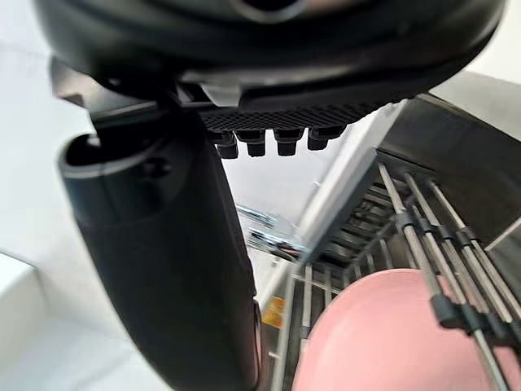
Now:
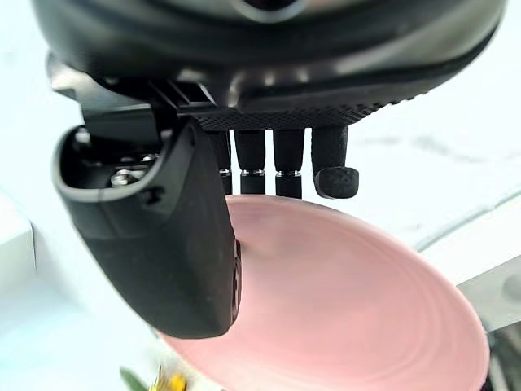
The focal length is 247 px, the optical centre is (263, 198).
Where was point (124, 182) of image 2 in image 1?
moved
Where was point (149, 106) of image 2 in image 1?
on the gripper
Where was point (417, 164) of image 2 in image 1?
hidden
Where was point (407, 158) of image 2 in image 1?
hidden
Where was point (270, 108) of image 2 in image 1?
on the gripper
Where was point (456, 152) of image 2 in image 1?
hidden
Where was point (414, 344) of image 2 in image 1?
hidden
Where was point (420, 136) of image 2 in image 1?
hidden
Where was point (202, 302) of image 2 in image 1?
on the gripper
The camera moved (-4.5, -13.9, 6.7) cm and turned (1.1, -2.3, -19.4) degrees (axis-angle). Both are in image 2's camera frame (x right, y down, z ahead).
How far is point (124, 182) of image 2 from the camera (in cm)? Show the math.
In image 1: it moved, so can't triangulate
Estimated depth ≈ 4.5 cm
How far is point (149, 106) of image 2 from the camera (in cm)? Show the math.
In image 1: it moves with the camera, so can't triangulate
Estimated depth ≈ 4.7 cm
